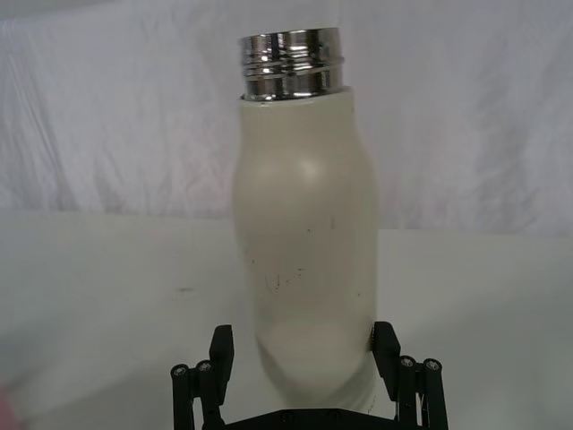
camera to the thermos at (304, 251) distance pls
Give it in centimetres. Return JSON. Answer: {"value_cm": 13.2}
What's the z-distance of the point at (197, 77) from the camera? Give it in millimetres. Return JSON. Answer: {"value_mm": 506}
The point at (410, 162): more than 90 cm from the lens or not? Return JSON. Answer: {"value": false}
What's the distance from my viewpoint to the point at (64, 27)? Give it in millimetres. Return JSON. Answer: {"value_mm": 533}
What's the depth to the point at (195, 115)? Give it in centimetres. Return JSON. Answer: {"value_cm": 53.2}
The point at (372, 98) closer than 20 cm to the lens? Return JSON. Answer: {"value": false}
